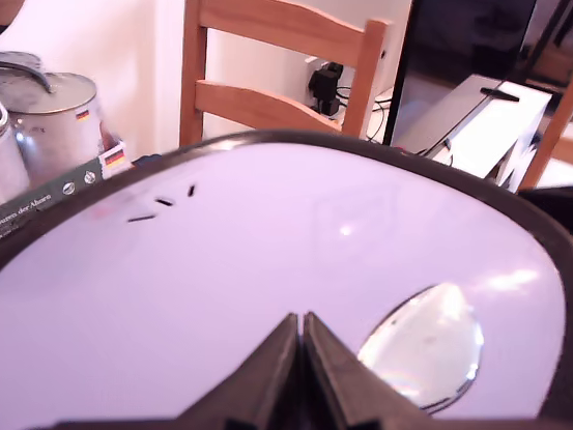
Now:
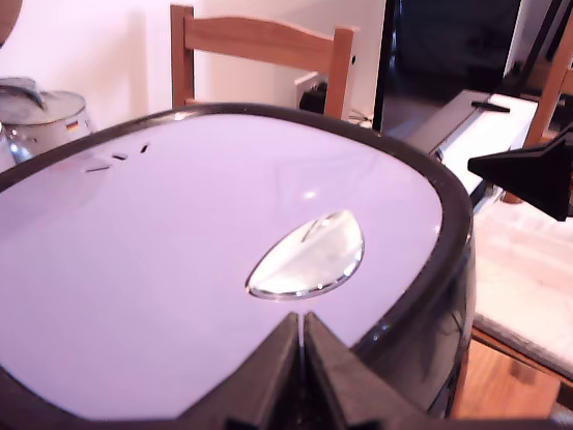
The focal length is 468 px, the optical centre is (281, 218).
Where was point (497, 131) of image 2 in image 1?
[506, 121]
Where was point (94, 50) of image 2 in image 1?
[102, 23]
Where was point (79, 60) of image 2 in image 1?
[85, 34]
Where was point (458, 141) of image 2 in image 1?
[466, 129]
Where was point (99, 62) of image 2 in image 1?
[107, 36]
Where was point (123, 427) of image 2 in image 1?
on the gripper
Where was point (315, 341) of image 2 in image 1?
on the gripper
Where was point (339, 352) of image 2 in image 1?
on the gripper
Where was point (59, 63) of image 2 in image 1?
[64, 37]
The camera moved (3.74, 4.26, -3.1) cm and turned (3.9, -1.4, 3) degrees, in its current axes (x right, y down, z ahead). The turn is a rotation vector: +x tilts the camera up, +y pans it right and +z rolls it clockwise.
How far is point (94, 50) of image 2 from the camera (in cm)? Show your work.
In image 1: (102, 23)
Lens distortion: small
Corrected for the turn = (102, 23) rotated by (-3.9, 1.4, -3) degrees = (110, 70)
Shift in y = 70 - 50 = 20 px
Pixels from centre = 70 - 218 = -148 px
Depth = (focal length · move down - pixels from centre · move ahead) / shift = (468 · 4.26 - (-148) · (-3.1)) / 20 = (1993.68 - 458.8) / 20 = 1534.88 / 20 = 76.7 cm
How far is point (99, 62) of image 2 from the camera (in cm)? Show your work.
In image 1: (107, 36)
Lens distortion: small
Corrected for the turn = (107, 36) rotated by (-3.9, 1.4, -3) degrees = (116, 82)
Shift in y = 82 - 62 = 20 px
Pixels from centre = 82 - 218 = -136 px
Depth = (focal length · move down - pixels from centre · move ahead) / shift = (468 · 4.26 - (-136) · (-3.1)) / 20 = (1993.68 - 421.6) / 20 = 1572.08 / 20 = 78.6 cm
